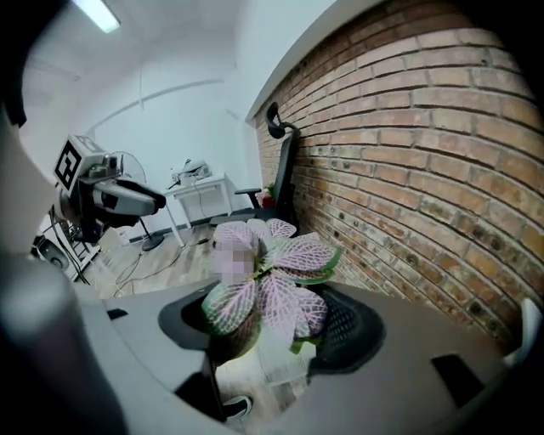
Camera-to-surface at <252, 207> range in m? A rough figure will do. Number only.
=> 2.2
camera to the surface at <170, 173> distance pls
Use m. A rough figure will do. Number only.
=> 1.6
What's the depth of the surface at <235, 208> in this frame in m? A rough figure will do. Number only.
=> 2.1
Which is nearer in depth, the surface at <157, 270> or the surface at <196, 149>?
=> surface at <157, 270>
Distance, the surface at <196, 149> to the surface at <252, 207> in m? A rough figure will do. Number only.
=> 1.3
